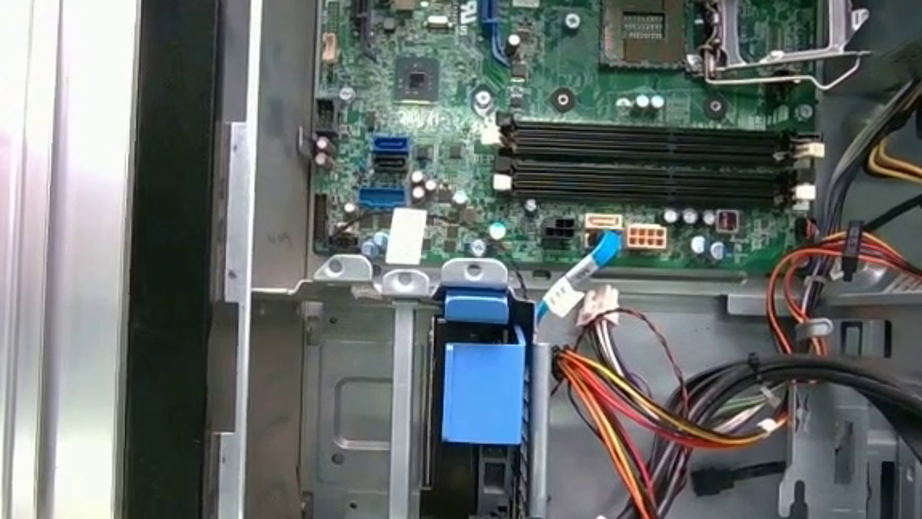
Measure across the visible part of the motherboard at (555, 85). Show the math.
Physical span ≈ 24.2 cm
Opposite edges: (319, 80), (813, 92)
Span in the image = √((813 - 319)² + (92 - 80)²) = 494 px
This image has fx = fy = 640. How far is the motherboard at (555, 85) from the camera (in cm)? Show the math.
Depth = focal length · physical span / span in the image = 640 · 24.2 / 494 = 31.4 cm
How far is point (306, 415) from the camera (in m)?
0.32
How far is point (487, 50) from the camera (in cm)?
30.9
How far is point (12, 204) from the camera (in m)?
0.32
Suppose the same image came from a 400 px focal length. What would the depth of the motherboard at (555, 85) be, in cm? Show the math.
Depth = focal length · physical span / span in the image = 400 · 24.2 / 494 = 19.6 cm
